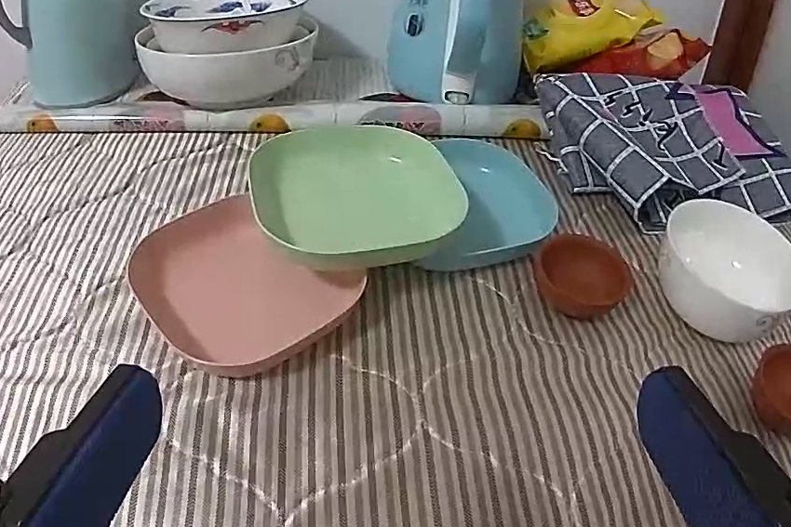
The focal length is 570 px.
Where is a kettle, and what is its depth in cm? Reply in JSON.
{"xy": [459, 12], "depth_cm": 48.7}
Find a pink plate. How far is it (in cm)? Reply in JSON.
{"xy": [216, 289], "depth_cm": 37.0}
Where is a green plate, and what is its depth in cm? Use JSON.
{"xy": [341, 196], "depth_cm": 41.5}
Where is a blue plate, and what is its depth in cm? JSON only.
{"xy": [511, 209], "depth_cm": 46.1}
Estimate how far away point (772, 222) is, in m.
0.493
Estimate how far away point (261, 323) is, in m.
0.351
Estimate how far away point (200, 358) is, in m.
0.319
